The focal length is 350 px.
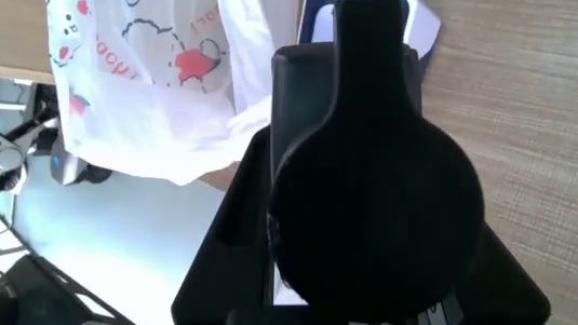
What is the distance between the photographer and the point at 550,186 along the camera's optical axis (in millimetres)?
233

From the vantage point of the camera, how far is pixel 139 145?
12.87 inches

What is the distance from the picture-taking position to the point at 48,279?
0.499m

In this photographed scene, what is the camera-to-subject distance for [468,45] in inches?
10.30

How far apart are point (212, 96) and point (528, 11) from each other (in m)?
0.296

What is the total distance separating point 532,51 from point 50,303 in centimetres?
60.7

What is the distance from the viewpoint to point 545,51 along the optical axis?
0.233 meters

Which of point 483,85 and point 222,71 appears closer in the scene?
point 483,85

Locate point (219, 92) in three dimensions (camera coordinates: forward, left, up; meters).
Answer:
(0.396, 0.077, 0.079)

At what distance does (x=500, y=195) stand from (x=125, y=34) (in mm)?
352

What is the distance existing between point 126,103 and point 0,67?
42.7 cm

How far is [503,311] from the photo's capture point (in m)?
0.068

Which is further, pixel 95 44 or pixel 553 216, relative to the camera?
pixel 95 44

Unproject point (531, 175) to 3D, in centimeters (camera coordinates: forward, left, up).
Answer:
(24.0, -16.9, -0.9)

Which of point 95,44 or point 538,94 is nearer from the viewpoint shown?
point 538,94

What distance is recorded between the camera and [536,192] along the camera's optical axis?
238mm

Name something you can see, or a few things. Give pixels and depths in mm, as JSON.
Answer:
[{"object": "scanner", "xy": [422, 28], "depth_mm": 244}, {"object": "bag", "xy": [142, 59], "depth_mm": 356}]

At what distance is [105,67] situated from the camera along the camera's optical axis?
32.5cm
